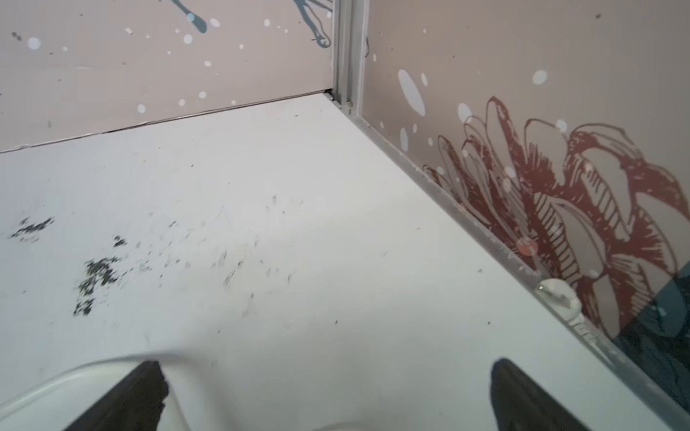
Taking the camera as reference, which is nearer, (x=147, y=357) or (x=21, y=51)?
(x=147, y=357)

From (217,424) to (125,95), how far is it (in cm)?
39.1

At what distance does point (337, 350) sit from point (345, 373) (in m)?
0.01

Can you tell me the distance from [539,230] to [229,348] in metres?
0.27

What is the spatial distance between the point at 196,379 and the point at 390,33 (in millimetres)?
394

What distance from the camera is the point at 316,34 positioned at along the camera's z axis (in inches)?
18.20

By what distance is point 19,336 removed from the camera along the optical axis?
0.663 ft

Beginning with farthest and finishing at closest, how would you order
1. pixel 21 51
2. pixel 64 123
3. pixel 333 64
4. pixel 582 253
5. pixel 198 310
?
pixel 333 64
pixel 64 123
pixel 21 51
pixel 582 253
pixel 198 310

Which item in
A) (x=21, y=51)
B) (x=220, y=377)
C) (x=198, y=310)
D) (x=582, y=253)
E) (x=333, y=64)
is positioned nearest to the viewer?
(x=220, y=377)

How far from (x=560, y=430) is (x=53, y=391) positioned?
0.786 ft

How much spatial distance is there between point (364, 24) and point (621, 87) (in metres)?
0.33

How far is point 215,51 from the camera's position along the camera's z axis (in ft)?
1.36

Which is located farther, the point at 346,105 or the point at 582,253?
the point at 346,105

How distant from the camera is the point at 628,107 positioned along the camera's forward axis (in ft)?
0.69

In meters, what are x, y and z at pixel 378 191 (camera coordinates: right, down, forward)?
(0.032, -0.023, 0.323)

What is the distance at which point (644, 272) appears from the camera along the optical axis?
23.9 cm

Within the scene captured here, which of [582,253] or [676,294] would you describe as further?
[582,253]

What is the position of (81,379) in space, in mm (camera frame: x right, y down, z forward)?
(-151, 87, 188)

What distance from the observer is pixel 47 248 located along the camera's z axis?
251 mm

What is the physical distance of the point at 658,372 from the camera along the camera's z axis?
25.3 centimetres

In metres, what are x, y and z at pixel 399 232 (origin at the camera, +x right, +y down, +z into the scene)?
(0.046, 0.012, 0.285)

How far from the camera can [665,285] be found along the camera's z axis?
9.07 inches

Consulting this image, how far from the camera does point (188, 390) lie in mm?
189
